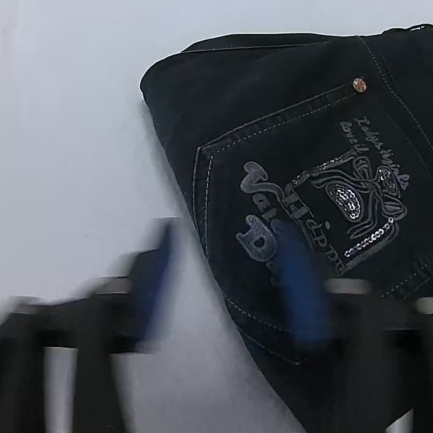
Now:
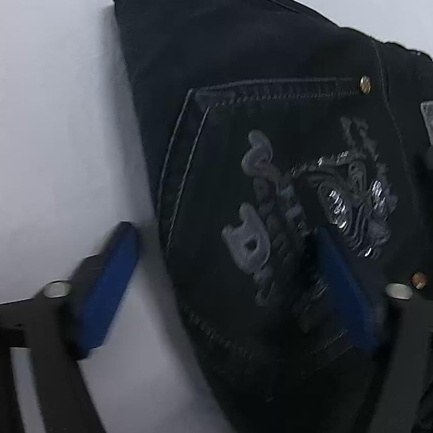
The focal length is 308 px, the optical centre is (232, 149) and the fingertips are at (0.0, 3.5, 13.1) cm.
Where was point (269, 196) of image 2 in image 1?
[270, 205]
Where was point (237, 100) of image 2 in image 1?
[233, 143]
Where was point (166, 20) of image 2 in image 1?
[175, 98]
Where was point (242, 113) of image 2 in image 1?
[239, 151]
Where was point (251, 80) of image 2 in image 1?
[242, 125]
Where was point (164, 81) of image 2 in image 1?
[181, 145]
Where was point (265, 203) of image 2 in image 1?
[268, 211]
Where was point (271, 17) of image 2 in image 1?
[257, 65]
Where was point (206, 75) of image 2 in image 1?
[212, 129]
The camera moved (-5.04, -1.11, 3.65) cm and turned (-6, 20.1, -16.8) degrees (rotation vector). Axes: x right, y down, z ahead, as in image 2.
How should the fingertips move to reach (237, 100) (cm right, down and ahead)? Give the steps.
Match in image 1: (233, 143)
Lens distortion: small
With the camera's turn undone = (233, 143) rotated by (6, -20.1, 16.8) degrees = (128, 93)
Shift in x = 128 - 237 = -109 px
Pixels from centre = 128 - 232 = -104 px
Depth = (focal length * move right - pixels from centre * move ahead) / shift = (308 * (-5.04) - (-104) * 3.65) / (-109) = (-1552.32 - (-379.6)) / (-109) = -1172.72 / (-109) = 10.8 cm
Right of the camera = (x - centre x) * depth / focal length = (237 - 232) * 10.8 / 308 = 0.2 cm
Down from the camera = (y - centre y) * depth / focal length = (100 - 149) * 10.8 / 308 = -1.7 cm
From the fingertips = (right, down, depth) - fingertips = (0.2, -1.7, 10.8) - (0.0, 3.5, 13.1) = (0.2, -5.2, -2.3) cm
Is that point where the fingertips would close? no
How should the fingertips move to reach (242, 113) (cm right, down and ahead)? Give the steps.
Match in image 1: (239, 151)
Lens distortion: small
With the camera's turn undone = (239, 151) rotated by (6, -20.1, 16.8) degrees = (132, 104)
Shift in x = 132 - 242 = -110 px
Pixels from centre = 132 - 232 = -100 px
Depth = (focal length * move right - pixels from centre * move ahead) / shift = (308 * (-5.04) - (-100) * 3.65) / (-110) = (-1552.32 - (-365)) / (-110) = -1187.32 / (-110) = 10.8 cm
Right of the camera = (x - centre x) * depth / focal length = (242 - 232) * 10.8 / 308 = 0.4 cm
Down from the camera = (y - centre y) * depth / focal length = (113 - 149) * 10.8 / 308 = -1.3 cm
From the fingertips = (right, down, depth) - fingertips = (0.4, -1.3, 10.8) - (0.0, 3.5, 13.1) = (0.4, -4.8, -2.3) cm
Is that point where the fingertips would close? no
